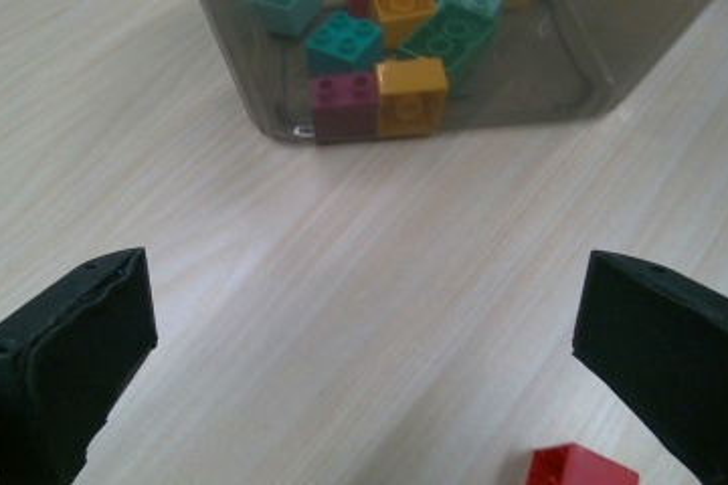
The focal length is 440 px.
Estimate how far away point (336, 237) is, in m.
0.21
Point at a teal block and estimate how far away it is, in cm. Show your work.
Position in the image: (346, 43)
Edge pixels: (305, 46), (382, 39)
Apparent size = √((382 − 305)² + (46 − 39)²) = 77 px
Physical size ≈ 3.0 cm
Depth = focal length × physical size ÷ apparent size = 440 × 3.0 ÷ 77 = 17.1 cm
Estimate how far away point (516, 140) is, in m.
0.23
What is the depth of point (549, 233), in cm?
20.0
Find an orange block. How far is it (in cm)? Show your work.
Position in the image: (411, 79)
Edge pixels: (381, 98), (446, 95)
Apparent size = √((446 − 381)² + (98 − 95)²) = 65 px
Physical size ≈ 3.0 cm
Depth = focal length × physical size ÷ apparent size = 440 × 3.0 ÷ 65 = 20.3 cm
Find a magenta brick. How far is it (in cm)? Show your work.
Position in the image: (346, 98)
Edge pixels: (313, 111), (377, 103)
Apparent size = √((377 − 313)² + (111 − 103)²) = 64 px
Physical size ≈ 3.0 cm
Depth = focal length × physical size ÷ apparent size = 440 × 3.0 ÷ 64 = 20.6 cm
